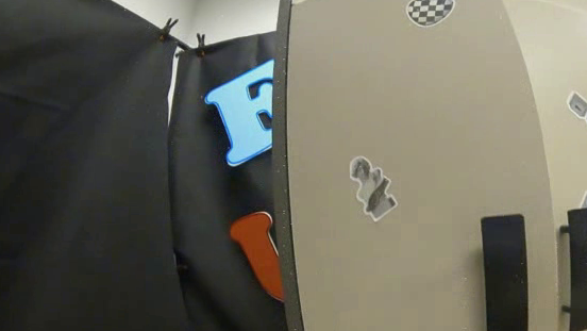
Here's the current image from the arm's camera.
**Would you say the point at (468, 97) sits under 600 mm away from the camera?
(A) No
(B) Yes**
B

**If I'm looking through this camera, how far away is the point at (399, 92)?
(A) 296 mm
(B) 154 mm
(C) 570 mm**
A

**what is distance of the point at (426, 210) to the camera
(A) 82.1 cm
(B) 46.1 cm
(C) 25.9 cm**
C

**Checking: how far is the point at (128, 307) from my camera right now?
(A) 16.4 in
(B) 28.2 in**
B

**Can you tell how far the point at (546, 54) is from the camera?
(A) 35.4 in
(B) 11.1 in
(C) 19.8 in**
B

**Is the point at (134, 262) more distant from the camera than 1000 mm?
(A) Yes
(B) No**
B

